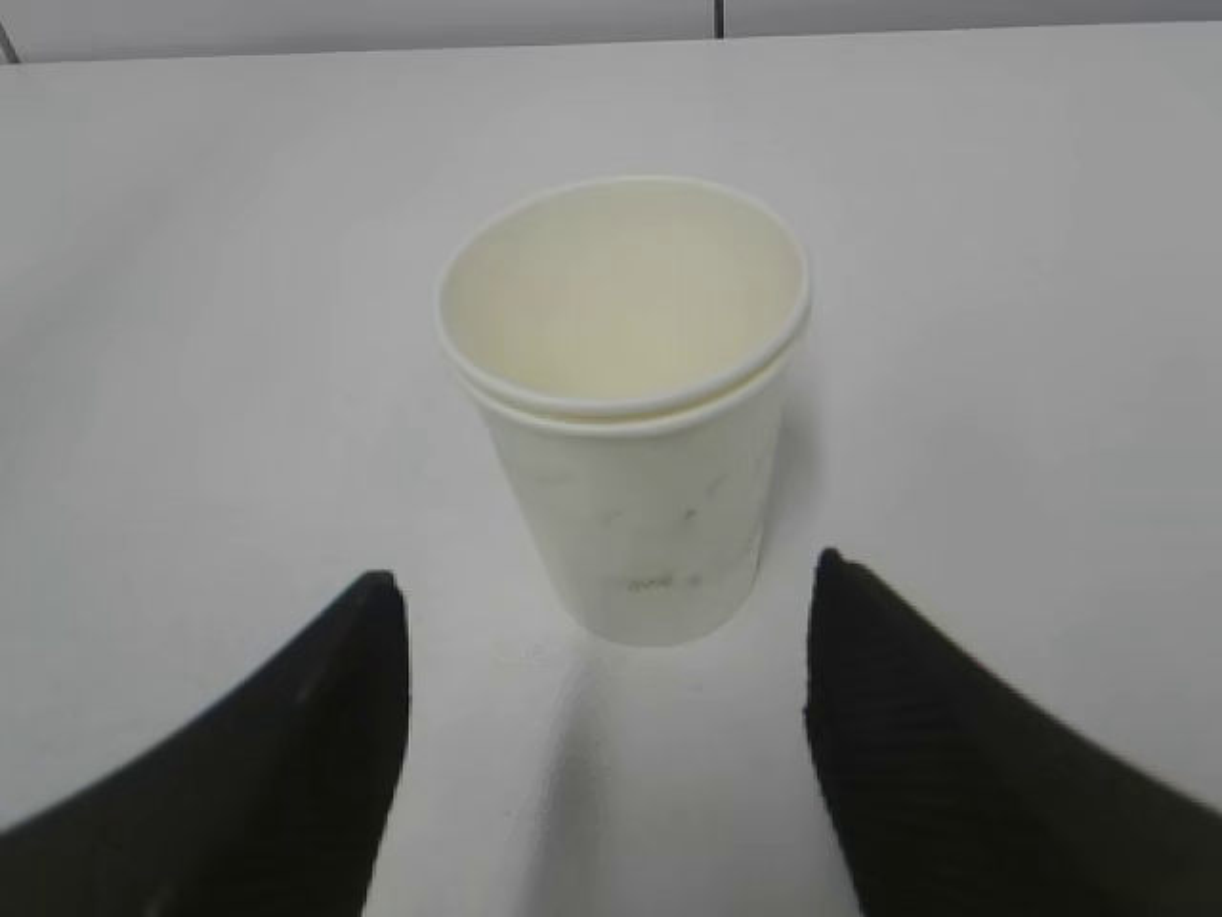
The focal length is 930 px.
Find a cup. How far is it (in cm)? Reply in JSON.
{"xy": [621, 316], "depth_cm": 21.6}
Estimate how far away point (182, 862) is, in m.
0.065
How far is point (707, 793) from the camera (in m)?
0.192
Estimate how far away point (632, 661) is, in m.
0.216
